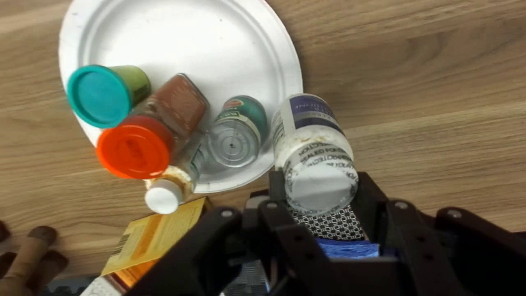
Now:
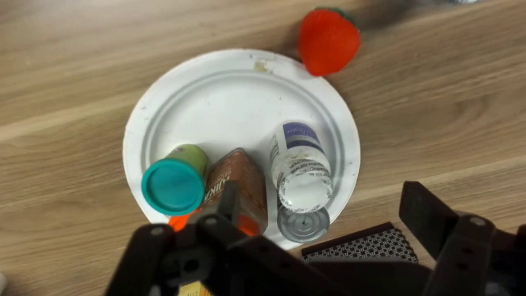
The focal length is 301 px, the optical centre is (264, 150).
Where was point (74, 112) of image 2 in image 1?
[15, 20]
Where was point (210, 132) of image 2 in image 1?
[151, 53]
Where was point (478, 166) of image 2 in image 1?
[434, 116]
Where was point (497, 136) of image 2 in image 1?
[455, 82]
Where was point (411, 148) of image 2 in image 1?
[361, 88]
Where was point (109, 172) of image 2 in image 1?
[55, 90]
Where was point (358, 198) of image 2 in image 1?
hidden
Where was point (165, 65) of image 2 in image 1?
out of view
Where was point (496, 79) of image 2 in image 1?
[453, 14]
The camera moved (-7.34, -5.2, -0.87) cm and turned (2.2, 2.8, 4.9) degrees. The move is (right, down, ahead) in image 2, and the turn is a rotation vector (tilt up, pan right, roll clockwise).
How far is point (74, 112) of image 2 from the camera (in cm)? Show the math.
In image 1: (15, 20)
Lens distortion: small
Corrected for the turn = (15, 20) rotated by (-2.2, -2.8, -4.9) degrees = (-17, 51)
Parallax in x = -17 − 74 = -91 px
Pixels from centre = -17 − 264 = -281 px
Depth = (focal length × move right − pixels from centre × move ahead) ÷ parallax = (301 × (-7.34) − (-281) × (-0.87)) ÷ (-91) = (-2209.34 − 244.47) ÷ (-91) = -2453.81 ÷ (-91) = 27.0 cm
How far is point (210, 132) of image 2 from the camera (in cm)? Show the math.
In image 1: (151, 53)
Lens distortion: small
Corrected for the turn = (151, 53) rotated by (-2.2, -2.8, -4.9) degrees = (128, 74)
Parallax in x = 128 − 210 = -82 px
Pixels from centre = 128 − 264 = -136 px
Depth = (focal length × move right − pixels from centre × move ahead) ÷ parallax = (301 × (-7.34) − (-136) × (-0.87)) ÷ (-82) = (-2209.34 − 118.32) ÷ (-82) = -2327.66 ÷ (-82) = 28.4 cm
